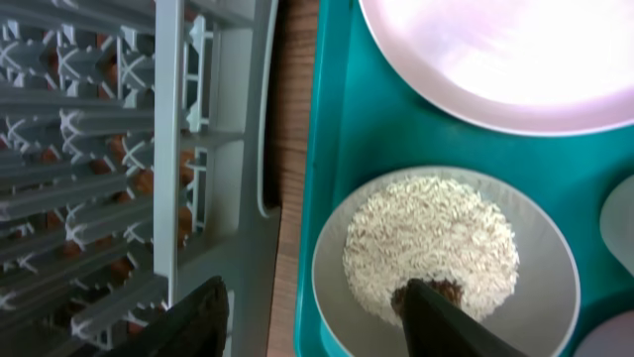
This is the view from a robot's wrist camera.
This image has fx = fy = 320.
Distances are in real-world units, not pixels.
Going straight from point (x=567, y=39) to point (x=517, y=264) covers 11.6 cm.
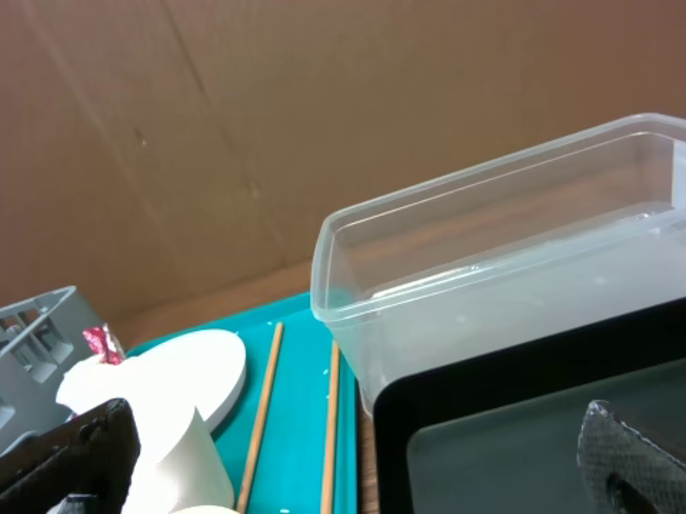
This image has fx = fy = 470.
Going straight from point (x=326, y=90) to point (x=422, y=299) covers 34.7 cm.
